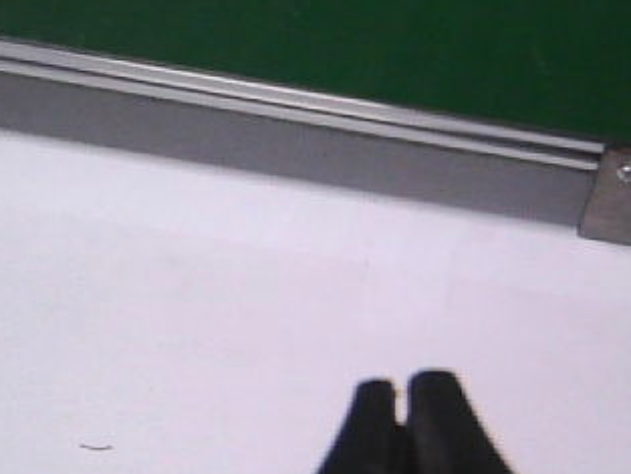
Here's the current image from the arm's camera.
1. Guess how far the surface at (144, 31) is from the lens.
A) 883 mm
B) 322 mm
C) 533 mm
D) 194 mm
B)
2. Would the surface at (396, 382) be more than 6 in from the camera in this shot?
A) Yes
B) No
A)
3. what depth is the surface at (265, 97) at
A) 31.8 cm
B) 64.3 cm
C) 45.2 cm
A)
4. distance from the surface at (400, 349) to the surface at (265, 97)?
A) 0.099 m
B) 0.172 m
A)
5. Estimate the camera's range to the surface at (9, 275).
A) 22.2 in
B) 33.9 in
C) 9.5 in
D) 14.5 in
D)
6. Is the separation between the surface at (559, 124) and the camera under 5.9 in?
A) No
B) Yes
A)
